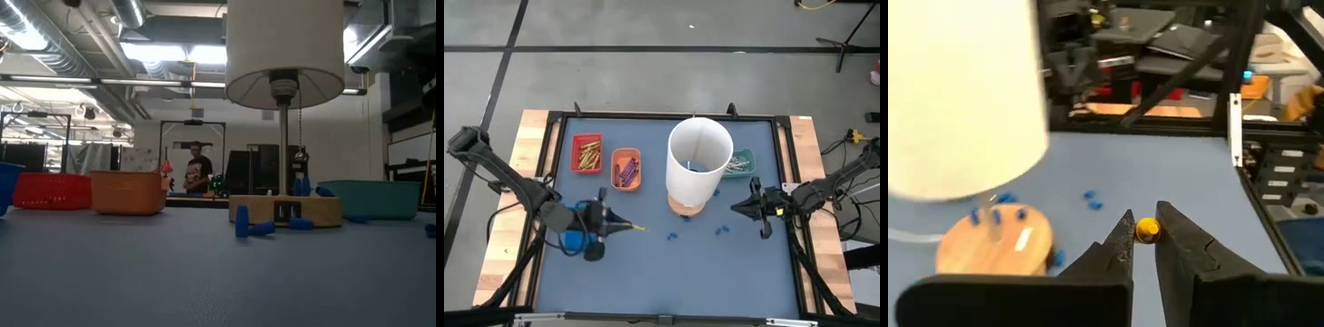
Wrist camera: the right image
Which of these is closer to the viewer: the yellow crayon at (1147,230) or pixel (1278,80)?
the yellow crayon at (1147,230)

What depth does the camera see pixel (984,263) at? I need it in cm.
34.5 cm

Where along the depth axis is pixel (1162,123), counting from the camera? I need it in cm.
70.0 cm

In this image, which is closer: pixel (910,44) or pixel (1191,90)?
pixel (910,44)

